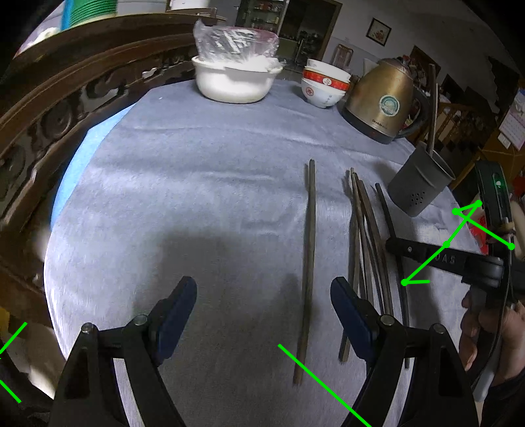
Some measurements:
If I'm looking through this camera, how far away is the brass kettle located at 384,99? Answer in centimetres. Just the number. 32
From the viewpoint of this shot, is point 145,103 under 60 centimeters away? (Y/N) Y
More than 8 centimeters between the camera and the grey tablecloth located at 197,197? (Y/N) Y
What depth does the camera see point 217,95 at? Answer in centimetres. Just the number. 32
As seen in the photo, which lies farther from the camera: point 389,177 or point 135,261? point 389,177
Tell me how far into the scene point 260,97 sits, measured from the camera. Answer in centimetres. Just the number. 35
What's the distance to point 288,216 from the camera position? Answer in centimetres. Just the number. 20
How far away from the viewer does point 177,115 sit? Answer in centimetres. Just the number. 27
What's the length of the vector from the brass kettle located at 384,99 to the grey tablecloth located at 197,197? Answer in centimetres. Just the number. 44
